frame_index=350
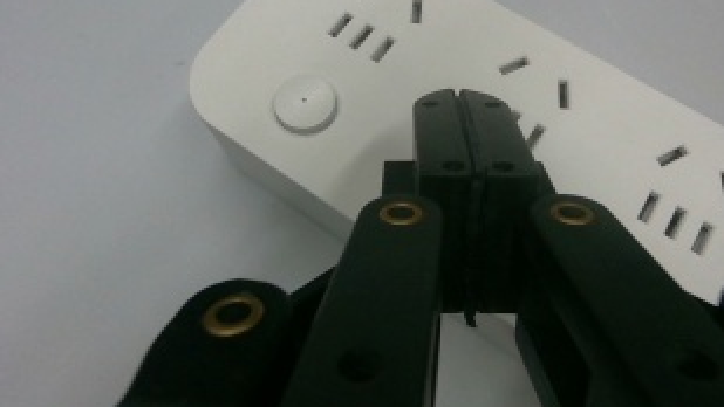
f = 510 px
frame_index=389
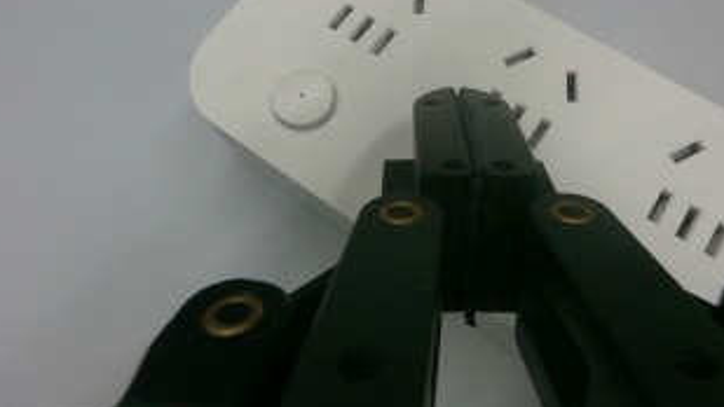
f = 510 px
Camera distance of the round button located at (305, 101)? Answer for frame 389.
4.5 inches.

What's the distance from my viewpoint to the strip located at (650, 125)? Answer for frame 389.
4.4 inches.

